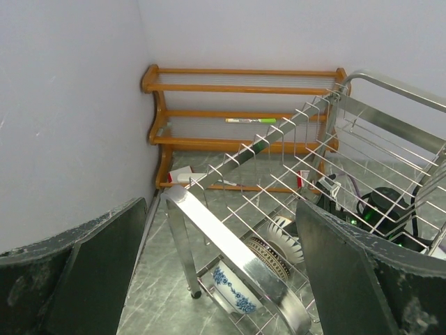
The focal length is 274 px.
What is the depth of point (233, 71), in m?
0.715
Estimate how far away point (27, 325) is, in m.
0.063
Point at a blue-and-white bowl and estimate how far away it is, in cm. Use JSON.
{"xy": [233, 299], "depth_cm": 48.1}
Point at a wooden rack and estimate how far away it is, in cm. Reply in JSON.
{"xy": [241, 73], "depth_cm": 71.3}
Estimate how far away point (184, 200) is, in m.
0.274
